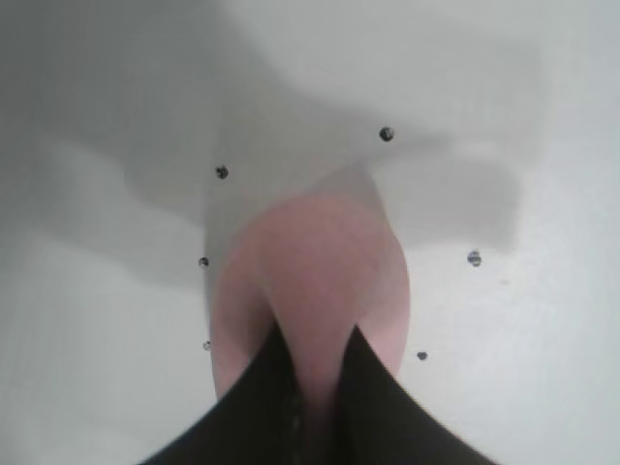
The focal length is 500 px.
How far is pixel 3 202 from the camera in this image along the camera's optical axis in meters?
0.145

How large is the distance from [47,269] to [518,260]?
0.138 metres

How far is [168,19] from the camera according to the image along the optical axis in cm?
12.8

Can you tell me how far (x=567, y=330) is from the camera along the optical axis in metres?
0.146

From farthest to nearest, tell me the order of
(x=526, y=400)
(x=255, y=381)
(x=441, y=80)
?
(x=526, y=400) → (x=441, y=80) → (x=255, y=381)

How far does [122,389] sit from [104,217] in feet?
0.195

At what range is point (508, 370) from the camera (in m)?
0.151

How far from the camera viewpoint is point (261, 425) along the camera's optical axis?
0.241ft

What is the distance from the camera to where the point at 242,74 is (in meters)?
0.130

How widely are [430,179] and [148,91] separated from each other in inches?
3.12

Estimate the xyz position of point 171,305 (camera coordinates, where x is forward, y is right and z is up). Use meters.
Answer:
(0.153, -0.043, -0.026)

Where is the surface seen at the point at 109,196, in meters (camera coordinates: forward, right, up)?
(0.143, -0.058, 0.007)

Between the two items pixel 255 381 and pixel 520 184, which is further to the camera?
pixel 520 184

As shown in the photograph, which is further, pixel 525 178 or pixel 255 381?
pixel 525 178

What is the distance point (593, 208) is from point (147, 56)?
12.5 centimetres

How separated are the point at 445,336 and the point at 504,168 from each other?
53 mm

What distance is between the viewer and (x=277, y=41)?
127 mm

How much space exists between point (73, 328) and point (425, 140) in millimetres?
121

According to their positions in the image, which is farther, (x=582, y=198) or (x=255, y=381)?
(x=582, y=198)

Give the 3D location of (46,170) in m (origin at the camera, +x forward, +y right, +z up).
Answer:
(0.141, -0.075, 0.015)

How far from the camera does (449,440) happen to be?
71 mm

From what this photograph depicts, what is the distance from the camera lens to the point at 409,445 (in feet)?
0.226

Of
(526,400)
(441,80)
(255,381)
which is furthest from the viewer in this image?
(526,400)
